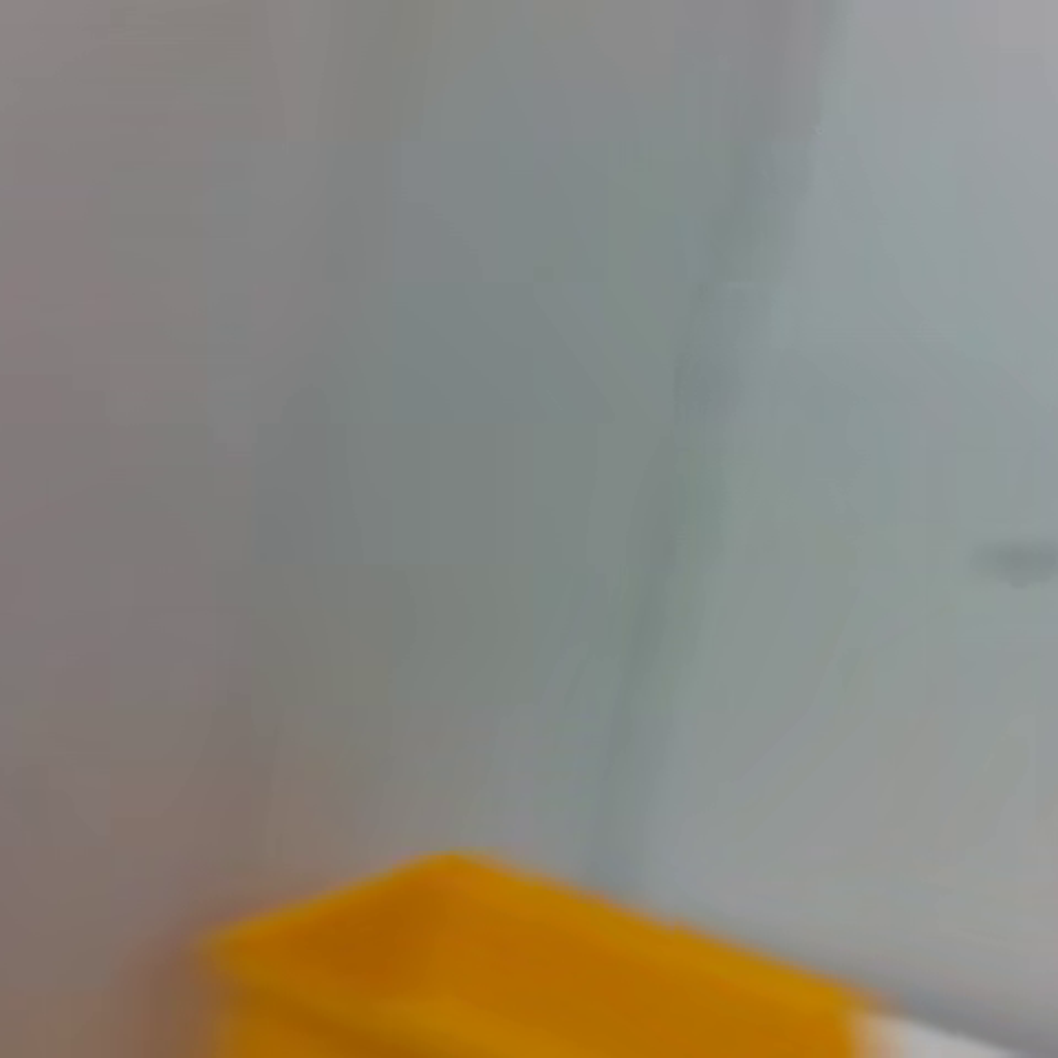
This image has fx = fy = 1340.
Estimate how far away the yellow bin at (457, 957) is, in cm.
48.5
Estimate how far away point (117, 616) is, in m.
0.391
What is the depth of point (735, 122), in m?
0.675
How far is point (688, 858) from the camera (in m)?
0.853
